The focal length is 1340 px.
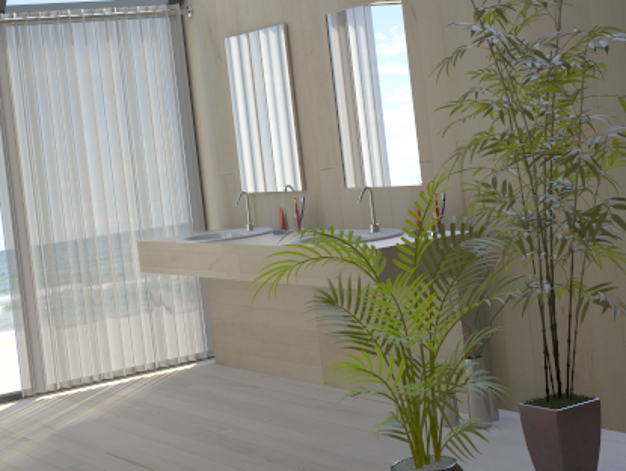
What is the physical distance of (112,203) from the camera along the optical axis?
7559 millimetres

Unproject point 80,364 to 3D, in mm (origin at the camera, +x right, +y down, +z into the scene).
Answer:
(-1277, 705, 7461)

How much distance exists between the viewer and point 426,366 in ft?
14.4

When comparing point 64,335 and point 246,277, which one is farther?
point 64,335

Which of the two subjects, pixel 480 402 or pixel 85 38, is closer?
pixel 480 402

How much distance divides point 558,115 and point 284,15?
2758 mm

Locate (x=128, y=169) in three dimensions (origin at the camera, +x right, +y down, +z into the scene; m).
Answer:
(-1.05, -0.38, 7.62)

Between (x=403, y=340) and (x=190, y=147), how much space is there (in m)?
4.08

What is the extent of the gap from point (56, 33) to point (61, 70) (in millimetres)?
202

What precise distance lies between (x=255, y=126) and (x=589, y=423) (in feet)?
10.5

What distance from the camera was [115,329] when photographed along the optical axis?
759 centimetres

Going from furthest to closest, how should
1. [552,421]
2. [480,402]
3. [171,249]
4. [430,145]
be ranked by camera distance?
[171,249]
[430,145]
[480,402]
[552,421]

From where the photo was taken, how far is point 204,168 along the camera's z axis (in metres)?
7.91

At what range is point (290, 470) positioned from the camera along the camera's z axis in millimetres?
5212

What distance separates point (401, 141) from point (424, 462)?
2231 millimetres

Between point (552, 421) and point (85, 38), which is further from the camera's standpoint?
point (85, 38)

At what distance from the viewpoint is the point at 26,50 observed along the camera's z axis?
731cm

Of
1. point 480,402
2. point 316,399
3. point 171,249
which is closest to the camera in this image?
point 480,402

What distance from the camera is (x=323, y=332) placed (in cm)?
673

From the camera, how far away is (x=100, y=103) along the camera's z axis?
751cm

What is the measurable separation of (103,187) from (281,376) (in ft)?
4.82

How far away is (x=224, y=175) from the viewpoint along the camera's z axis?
304 inches

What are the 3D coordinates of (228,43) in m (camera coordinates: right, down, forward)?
(-0.47, -1.07, 7.40)
